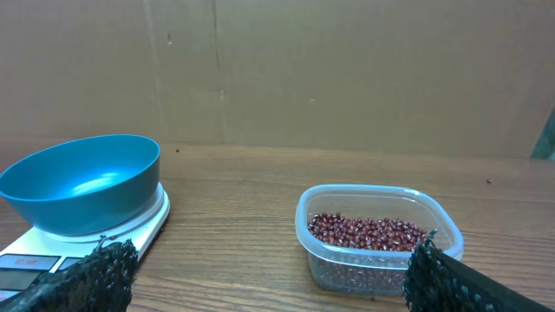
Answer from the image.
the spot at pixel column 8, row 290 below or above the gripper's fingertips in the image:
below
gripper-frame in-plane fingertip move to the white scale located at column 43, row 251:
left 26 centimeters and down 16 centimeters
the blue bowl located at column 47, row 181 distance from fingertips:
40 centimeters
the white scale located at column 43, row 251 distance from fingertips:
35 centimeters
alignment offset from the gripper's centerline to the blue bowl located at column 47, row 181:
left 30 centimeters and down 11 centimeters
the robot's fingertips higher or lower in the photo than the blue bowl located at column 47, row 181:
lower
